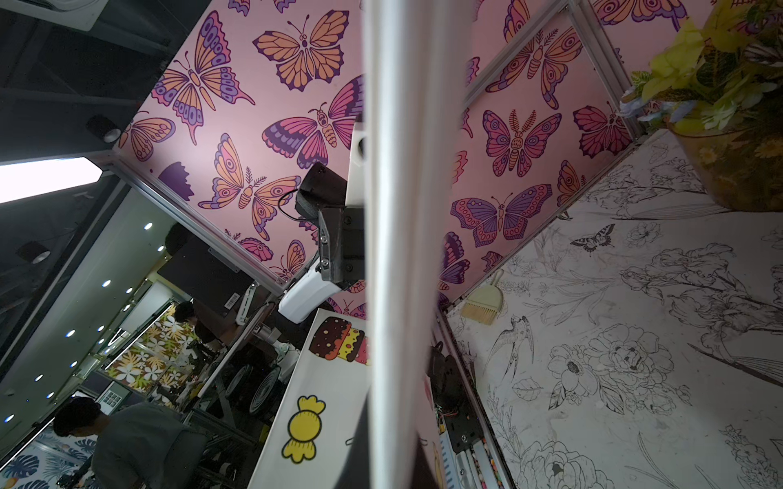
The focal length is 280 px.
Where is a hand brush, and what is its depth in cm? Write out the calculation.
Pixel: (485, 299)
Edges: (473, 320), (502, 272)
Apparent size = √((502 − 473)² + (320 − 272)²) = 56 px
Real size ≈ 14.7 cm
Distance = focal length × real size / apparent size = 280 × 14.7 / 56 = 73.5 cm
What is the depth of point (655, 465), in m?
0.35
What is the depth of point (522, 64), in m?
0.68
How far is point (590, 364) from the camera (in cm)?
47.6
